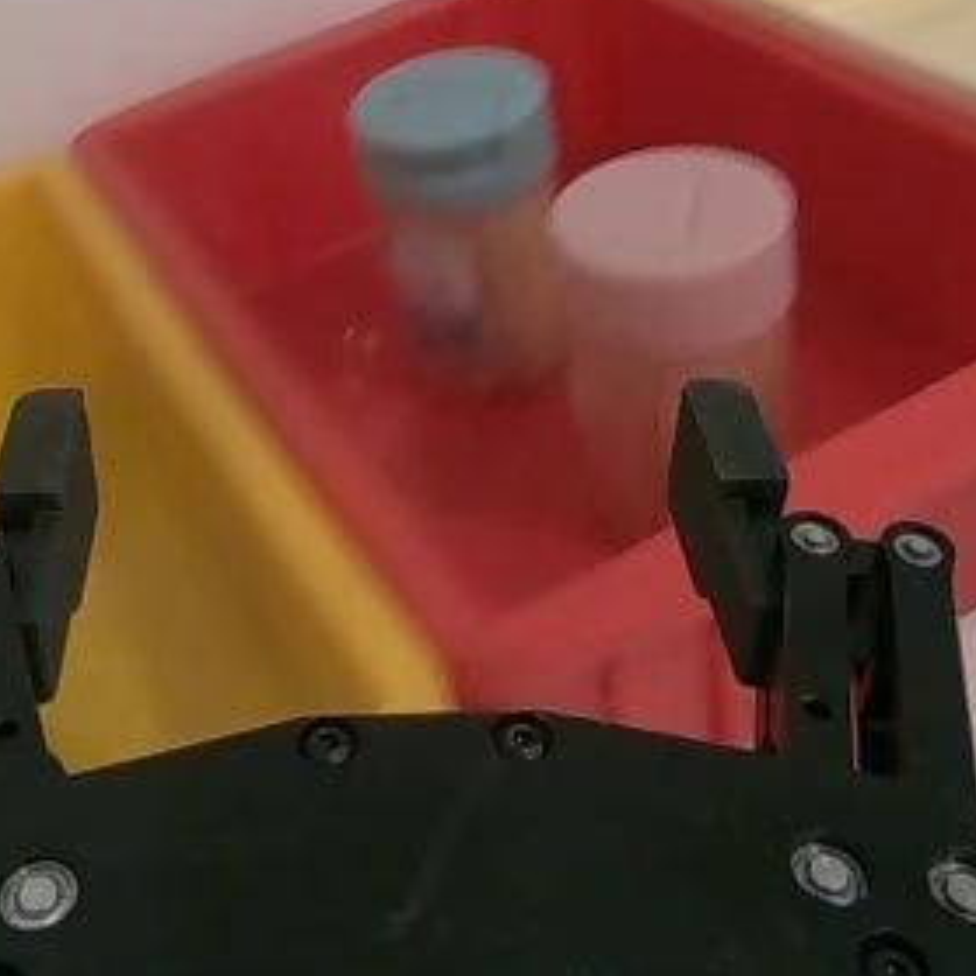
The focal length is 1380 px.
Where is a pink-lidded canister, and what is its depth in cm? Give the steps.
Position in the image: (708, 257)
Edges: (572, 351), (787, 326)
Size in pixels = sqrt((787 - 572)^2 + (351 - 326)^2) = 216 px
Actual size: about 5.0 cm
Depth = focal length * actual size / size in pixels = 1380 * 5.0 / 216 = 31.9 cm
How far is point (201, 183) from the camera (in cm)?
44.0
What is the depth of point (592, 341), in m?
0.323
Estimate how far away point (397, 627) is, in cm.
24.9
